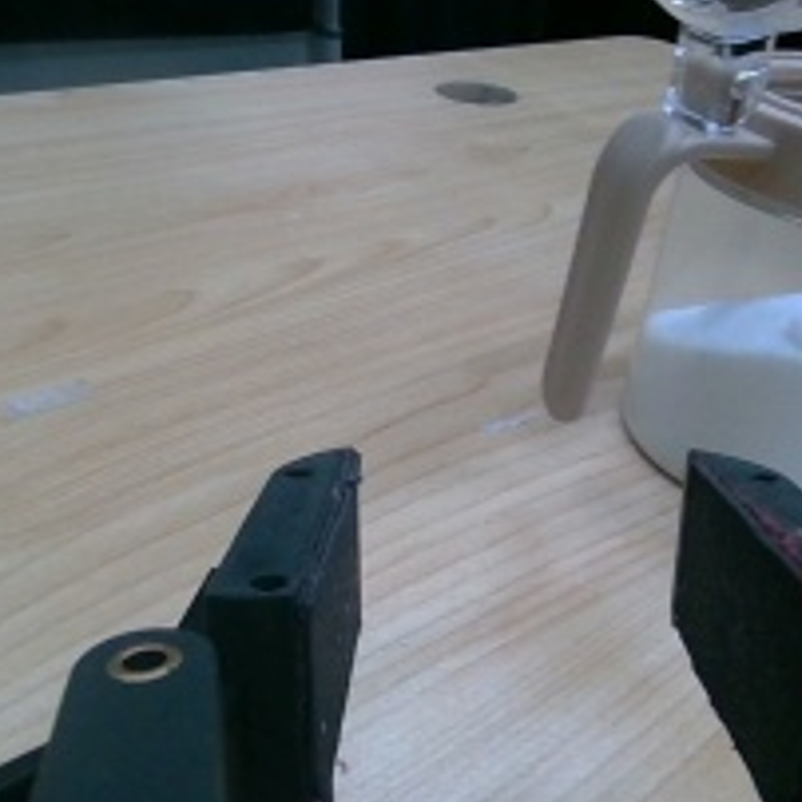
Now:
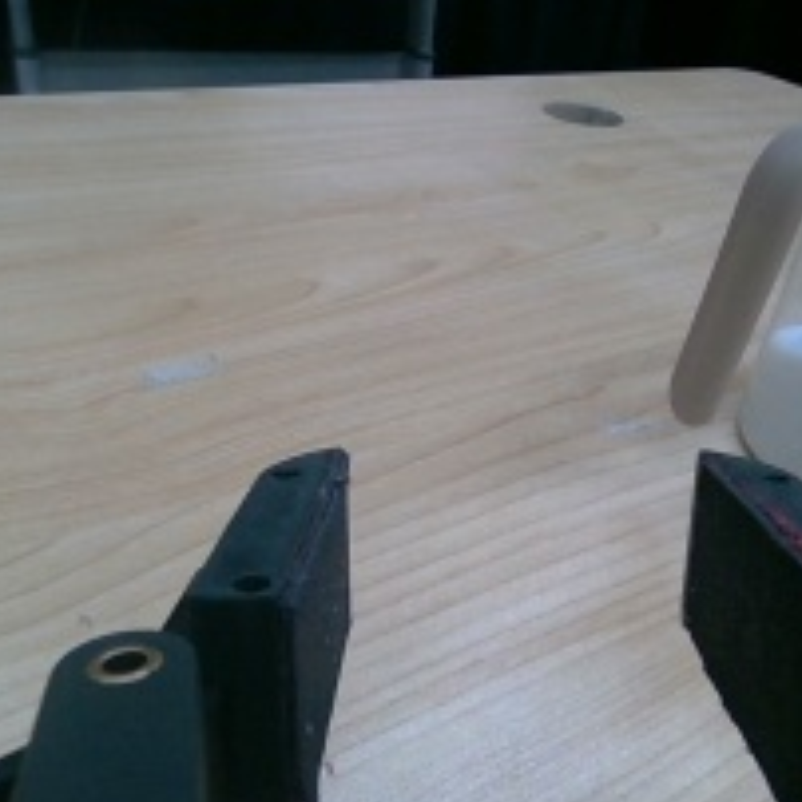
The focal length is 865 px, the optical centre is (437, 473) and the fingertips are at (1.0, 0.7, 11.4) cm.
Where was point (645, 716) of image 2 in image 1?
[541, 713]
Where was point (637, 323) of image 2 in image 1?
[523, 312]
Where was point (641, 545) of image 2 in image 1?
[523, 546]
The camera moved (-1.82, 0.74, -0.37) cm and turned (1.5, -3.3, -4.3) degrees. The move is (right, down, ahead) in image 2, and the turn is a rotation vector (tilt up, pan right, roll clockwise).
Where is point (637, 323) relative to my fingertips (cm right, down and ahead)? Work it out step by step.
Same point in image 1: (523, 312)
Lens distortion: small
With the camera's turn undone = (523, 312) rotated by (-1.5, 3.3, 4.3) degrees = (584, 343)
Disparity in x = 584 − 637 = -53 px
Pixels from centre = 584 − 437 = 147 px
Depth = (focal length × move right − pixels from centre × move ahead) ÷ disparity = (865 × (-1.82) − 147 × (-0.37)) ÷ (-53) = (-1574.3 − (-54.39)) ÷ (-53) = -1519.91 ÷ (-53) = 28.7 cm
Right of the camera = (x − centre x) × depth ÷ focal length = (637 − 437) × 28.7 ÷ 865 = 6.6 cm
Down from the camera = (y − centre y) × depth ÷ focal length = (323 − 473) × 28.7 ÷ 865 = -5.0 cm
From the fingertips = (right, down, depth) − fingertips = (6.6, -5.0, 28.7) − (1.0, 0.7, 11.4) = (5.6, -5.7, 17.3) cm
Would closing now pinch that exact spot? no
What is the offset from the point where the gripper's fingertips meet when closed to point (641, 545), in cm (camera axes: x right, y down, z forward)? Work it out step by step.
Same point in image 1: (523, 546)
Lens distortion: small
With the camera's turn undone = (523, 546) rotated by (-1.5, 3.3, 4.3) degrees = (567, 578)
Disparity in x = 567 − 641 = -74 px
Pixels from centre = 567 − 437 = 130 px
Depth = (focal length × move right − pixels from centre × move ahead) ÷ disparity = (865 × (-1.82) − 130 × (-0.37)) ÷ (-74) = (-1574.3 − (-48.1)) ÷ (-74) = -1526.2 ÷ (-74) = 20.6 cm
Right of the camera = (x − centre x) × depth ÷ focal length = (641 − 437) × 20.6 ÷ 865 = 4.9 cm
Down from the camera = (y − centre y) × depth ÷ focal length = (545 − 473) × 20.6 ÷ 865 = 1.7 cm
From the fingertips = (right, down, depth) − fingertips = (4.9, 1.7, 20.6) − (1.0, 0.7, 11.4) = (3.9, 1.0, 9.2) cm
Would closing now pinch that exact spot? no
